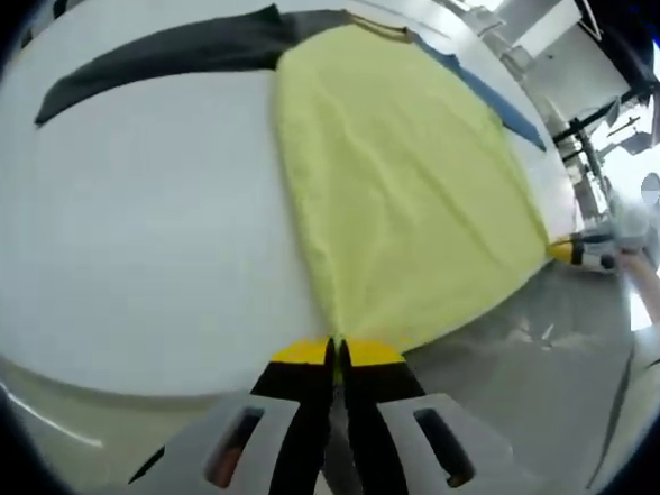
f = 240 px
Does the camera see the spot at 185,76 from a shorter distance than the spot at 512,134? True or false? Answer: True
Check whether the spot at 281,148 lies at a greater depth than the spot at 400,377. True or false? Answer: True
How much distance separates the camera from the spot at 286,76, in meters? Tell me briefly. Answer: Somewhere near 0.167 m.
Looking at this photo, what's the depth of the spot at 413,274, in meters? Tell me briefly. Answer: Roughly 0.158 m.
So how far is the spot at 281,148 from the spot at 229,83, in meters? Tell me briefly. Answer: Just about 0.085 m.
